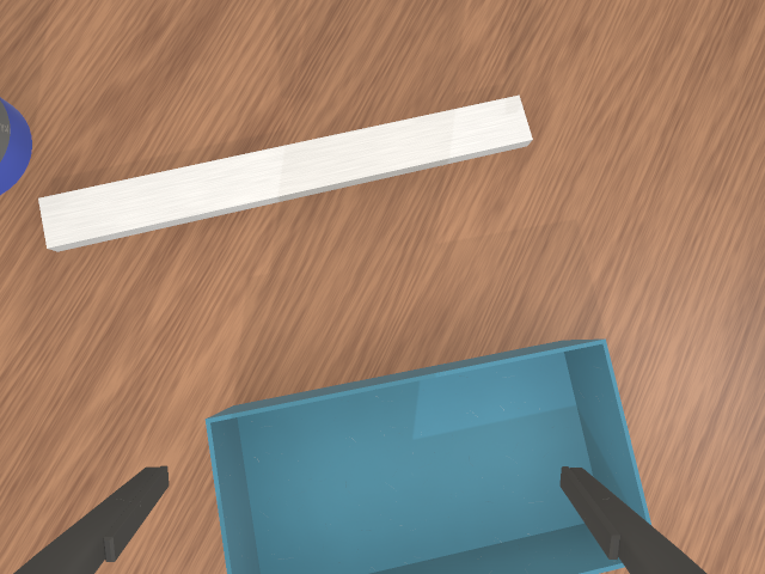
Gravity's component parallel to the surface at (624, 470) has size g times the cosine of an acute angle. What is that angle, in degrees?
0 degrees
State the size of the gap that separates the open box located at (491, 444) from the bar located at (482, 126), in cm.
9 cm
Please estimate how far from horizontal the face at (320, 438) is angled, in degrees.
0 degrees
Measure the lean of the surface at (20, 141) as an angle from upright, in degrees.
0 degrees
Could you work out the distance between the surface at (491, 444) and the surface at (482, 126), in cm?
16 cm
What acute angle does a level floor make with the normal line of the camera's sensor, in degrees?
82 degrees
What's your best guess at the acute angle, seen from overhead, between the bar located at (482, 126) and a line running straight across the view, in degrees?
14 degrees
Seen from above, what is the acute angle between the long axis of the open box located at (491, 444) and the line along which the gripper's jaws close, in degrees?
11 degrees
